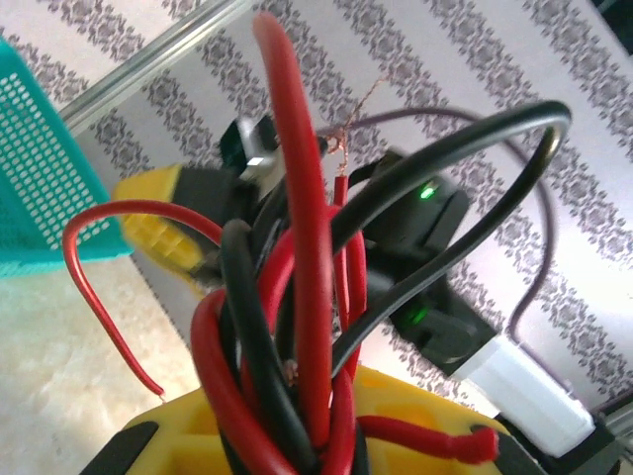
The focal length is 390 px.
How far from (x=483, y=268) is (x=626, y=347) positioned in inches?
11.41

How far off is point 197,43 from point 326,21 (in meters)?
0.254

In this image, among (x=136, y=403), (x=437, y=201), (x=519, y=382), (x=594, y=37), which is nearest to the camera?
(x=437, y=201)

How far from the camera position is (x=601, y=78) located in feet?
2.233

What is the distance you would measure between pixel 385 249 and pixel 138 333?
46.9 cm

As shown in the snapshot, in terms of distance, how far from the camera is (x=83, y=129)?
778 mm

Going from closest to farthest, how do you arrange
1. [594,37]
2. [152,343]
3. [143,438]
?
[143,438], [152,343], [594,37]

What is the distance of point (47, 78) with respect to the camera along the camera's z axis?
0.666 metres

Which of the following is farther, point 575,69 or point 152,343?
point 575,69

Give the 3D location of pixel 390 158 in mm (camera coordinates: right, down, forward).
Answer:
(55, -56, 268)

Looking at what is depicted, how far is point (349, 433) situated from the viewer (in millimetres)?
62

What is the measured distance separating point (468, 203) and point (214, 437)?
0.254 meters

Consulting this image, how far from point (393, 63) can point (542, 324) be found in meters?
0.554

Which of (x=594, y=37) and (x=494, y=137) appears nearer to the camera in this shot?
(x=494, y=137)

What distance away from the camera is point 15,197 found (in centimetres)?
50.5

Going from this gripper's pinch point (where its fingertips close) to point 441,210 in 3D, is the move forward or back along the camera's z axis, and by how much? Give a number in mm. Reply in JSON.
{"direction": "forward", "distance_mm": 177}

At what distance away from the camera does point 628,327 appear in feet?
2.272

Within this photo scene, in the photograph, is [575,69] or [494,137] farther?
[575,69]

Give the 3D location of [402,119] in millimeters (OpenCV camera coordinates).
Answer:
(171, -226, 722)

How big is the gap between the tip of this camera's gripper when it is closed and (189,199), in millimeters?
156

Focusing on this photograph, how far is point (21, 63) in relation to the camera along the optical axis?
52.6 centimetres

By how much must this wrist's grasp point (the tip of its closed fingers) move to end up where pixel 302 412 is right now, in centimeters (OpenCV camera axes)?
(-0.2, -0.9, -3.8)

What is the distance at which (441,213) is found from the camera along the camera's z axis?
0.892 ft

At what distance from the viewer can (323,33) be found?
2.400 ft

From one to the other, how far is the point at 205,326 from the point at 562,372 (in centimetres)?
83.6

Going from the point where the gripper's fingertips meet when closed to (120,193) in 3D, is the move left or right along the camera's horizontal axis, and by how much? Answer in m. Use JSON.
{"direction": "left", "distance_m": 0.108}

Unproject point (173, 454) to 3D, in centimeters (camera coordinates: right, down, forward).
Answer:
(-2.1, 3.2, 5.8)
